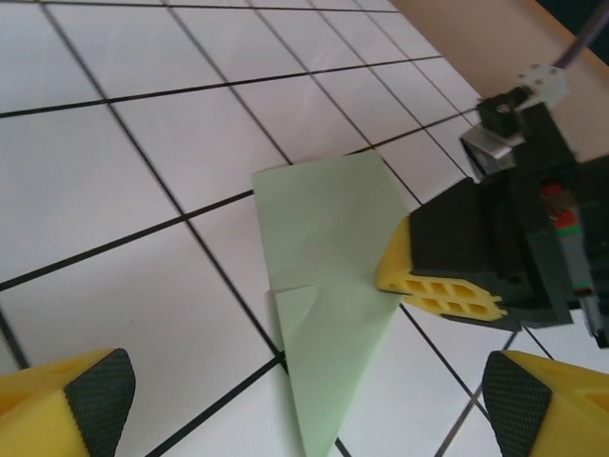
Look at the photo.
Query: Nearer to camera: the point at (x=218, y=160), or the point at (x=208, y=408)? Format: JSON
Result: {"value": "point at (x=208, y=408)"}
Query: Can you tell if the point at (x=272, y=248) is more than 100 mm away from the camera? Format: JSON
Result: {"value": true}
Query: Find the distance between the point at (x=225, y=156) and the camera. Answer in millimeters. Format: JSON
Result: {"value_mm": 269}
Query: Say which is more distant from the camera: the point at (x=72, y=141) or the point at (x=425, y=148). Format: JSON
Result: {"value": "point at (x=425, y=148)"}
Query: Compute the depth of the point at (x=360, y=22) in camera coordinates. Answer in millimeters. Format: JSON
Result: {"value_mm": 497}
